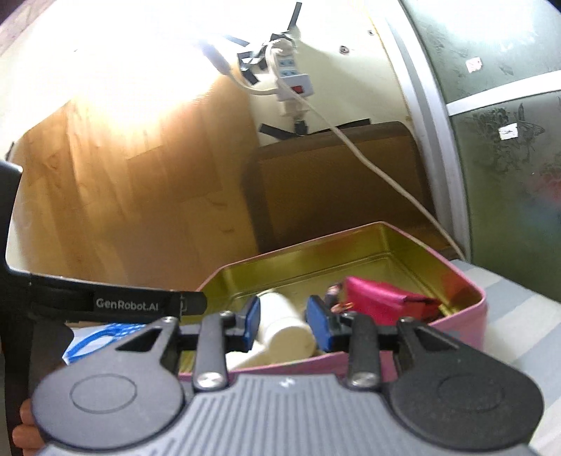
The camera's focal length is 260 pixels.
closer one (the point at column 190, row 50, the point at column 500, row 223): The point at column 500, row 223.
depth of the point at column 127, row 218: 17.7 inches.
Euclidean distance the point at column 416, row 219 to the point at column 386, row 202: 3.1 inches.
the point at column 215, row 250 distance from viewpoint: 18.9 inches.
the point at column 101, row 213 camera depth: 17.4 inches.
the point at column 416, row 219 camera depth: 18.9 inches.
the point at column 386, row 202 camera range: 18.5 inches.
